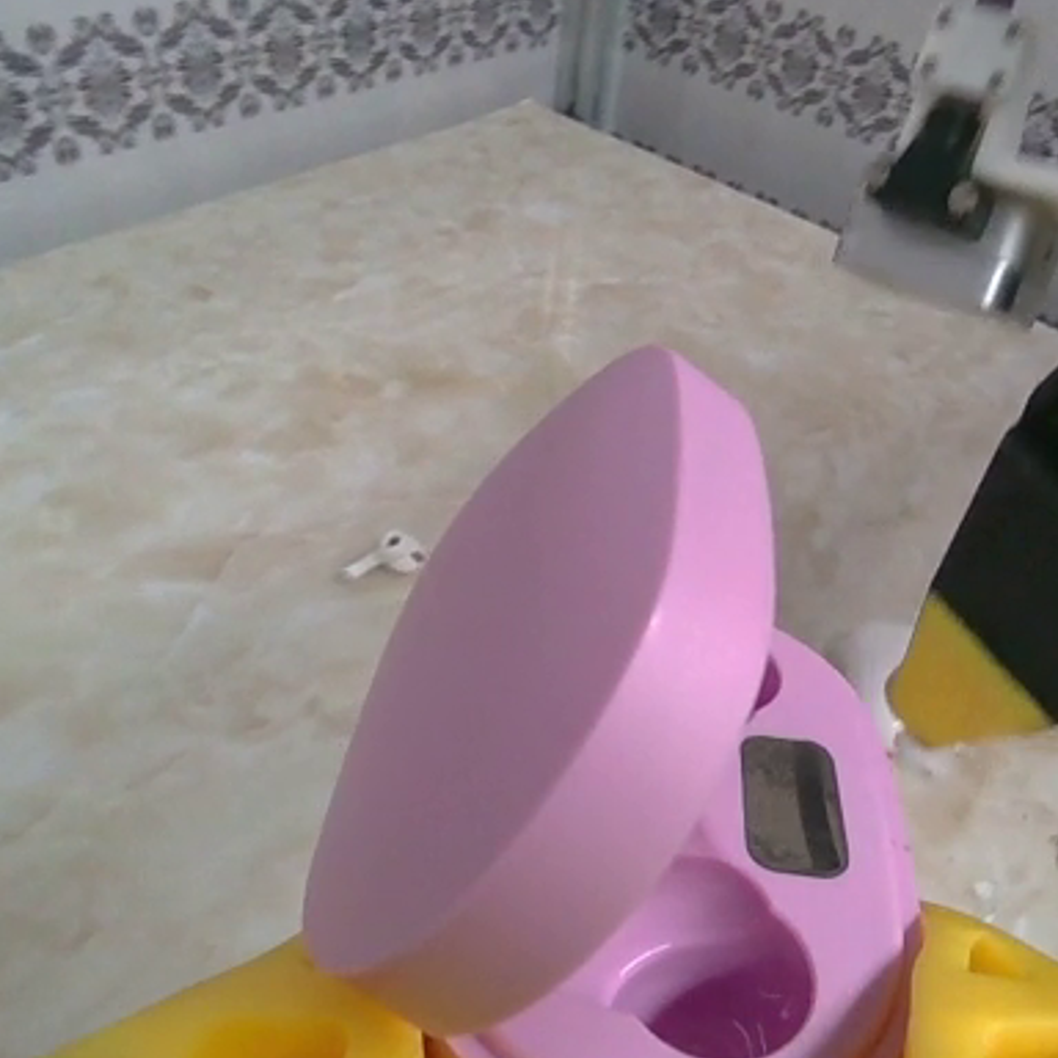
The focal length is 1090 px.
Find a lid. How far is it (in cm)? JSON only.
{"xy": [571, 668], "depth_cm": 6.2}
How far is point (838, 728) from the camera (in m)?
0.100
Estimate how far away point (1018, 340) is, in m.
0.667
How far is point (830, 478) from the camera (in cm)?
53.1
